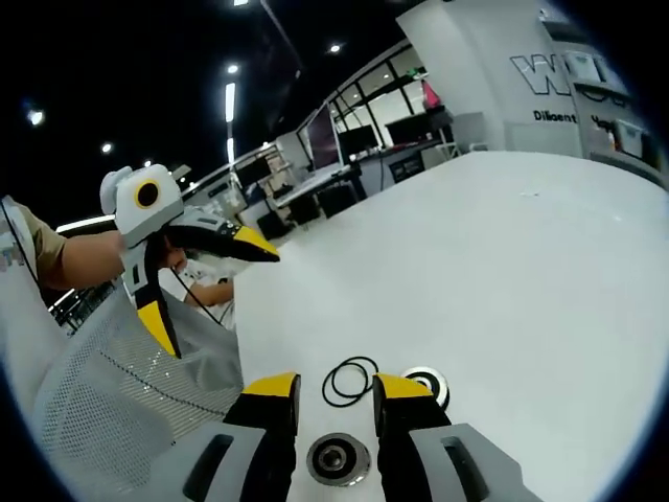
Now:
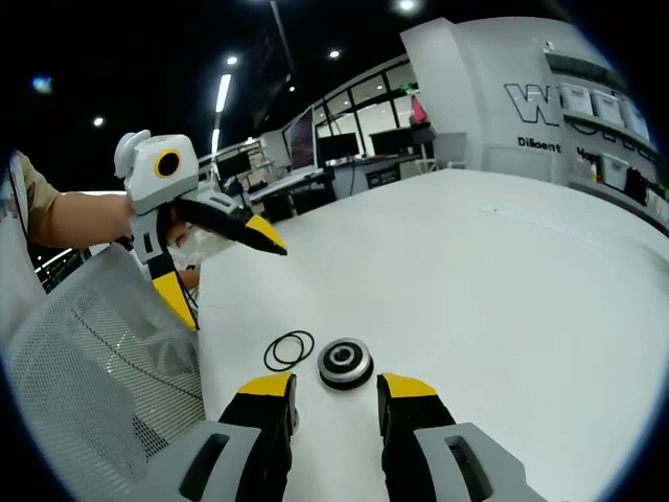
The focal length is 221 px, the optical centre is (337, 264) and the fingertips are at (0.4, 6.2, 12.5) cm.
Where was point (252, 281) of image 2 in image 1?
[285, 293]
